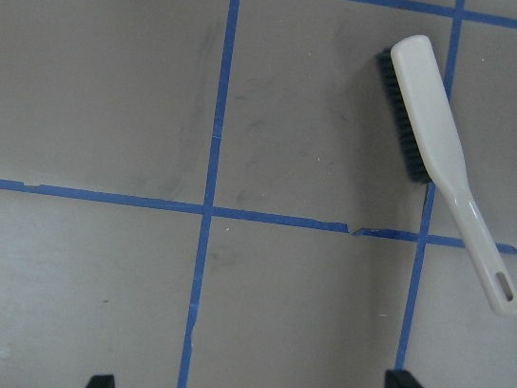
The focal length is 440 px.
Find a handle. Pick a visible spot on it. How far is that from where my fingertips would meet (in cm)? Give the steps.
Where the fingertips would meet: at (248, 384), depth ≈ 16.0 cm
Handle: at (490, 267), depth ≈ 42.0 cm
Forward = object depth − fingertip depth = 42.0 − 16.0 = 26.0 cm
Right of the fingertips ≈ 25.0 cm
Down from the fingertips ≈ -1.4 cm
Distance = √(forward² + right² + down²) = √(26.0² + 25.0² + (-1.4)²) = 36.1 cm
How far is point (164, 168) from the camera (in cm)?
45.9
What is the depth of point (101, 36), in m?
0.443
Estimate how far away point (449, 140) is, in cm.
42.4
